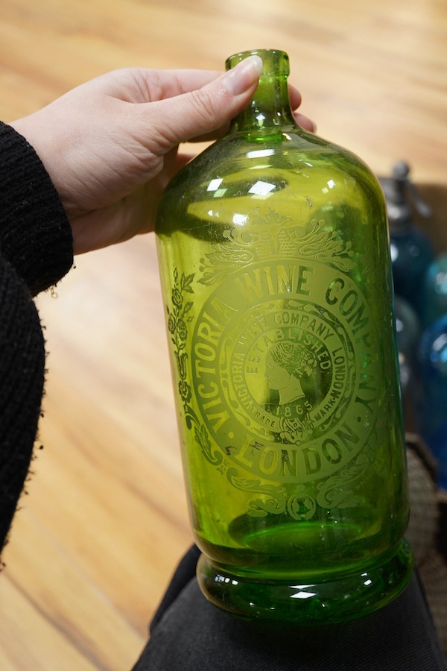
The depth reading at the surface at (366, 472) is 51.7 centimetres.
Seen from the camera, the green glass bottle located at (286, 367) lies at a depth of 50.5 centimetres.
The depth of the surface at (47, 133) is 57.7 centimetres.
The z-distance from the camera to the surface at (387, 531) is 52.9 centimetres.
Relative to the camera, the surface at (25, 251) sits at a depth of 55.2 centimetres.
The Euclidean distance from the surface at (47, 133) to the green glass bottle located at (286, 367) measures 17.8 centimetres.
